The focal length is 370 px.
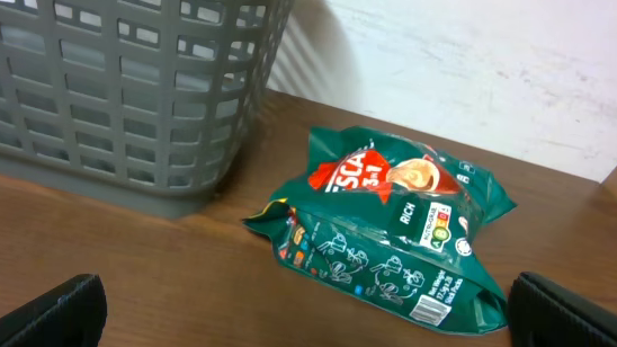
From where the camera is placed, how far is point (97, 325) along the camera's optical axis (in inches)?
3.56

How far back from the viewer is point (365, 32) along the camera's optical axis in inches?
21.74

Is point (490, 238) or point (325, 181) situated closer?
point (325, 181)

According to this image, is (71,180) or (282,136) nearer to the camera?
(71,180)

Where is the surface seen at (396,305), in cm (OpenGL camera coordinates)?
(7.1, -10.6, -29.1)

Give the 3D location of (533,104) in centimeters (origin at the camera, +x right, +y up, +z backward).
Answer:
(37.1, 11.4, -59.5)

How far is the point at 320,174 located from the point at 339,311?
0.15m

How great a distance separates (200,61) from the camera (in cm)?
22.2

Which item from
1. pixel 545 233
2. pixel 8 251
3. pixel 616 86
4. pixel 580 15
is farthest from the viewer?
pixel 616 86

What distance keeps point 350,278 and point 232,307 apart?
94 mm

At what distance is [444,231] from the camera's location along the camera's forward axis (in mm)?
270

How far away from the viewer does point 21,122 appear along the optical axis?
25.5 centimetres

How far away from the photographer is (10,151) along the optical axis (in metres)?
0.28

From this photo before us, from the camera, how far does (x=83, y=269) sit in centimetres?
26.6

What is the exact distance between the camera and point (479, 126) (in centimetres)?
62.6

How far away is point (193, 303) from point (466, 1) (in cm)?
52.5

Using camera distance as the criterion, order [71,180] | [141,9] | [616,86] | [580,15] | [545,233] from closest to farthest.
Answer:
[141,9] → [71,180] → [545,233] → [580,15] → [616,86]

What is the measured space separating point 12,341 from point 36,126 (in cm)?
25.9

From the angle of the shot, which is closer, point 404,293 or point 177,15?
point 177,15

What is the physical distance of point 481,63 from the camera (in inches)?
22.23

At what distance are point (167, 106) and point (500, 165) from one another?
0.56m

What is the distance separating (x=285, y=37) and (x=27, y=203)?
1.335 feet

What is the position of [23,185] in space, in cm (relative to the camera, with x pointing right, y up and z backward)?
(-24.5, -1.0, -31.3)
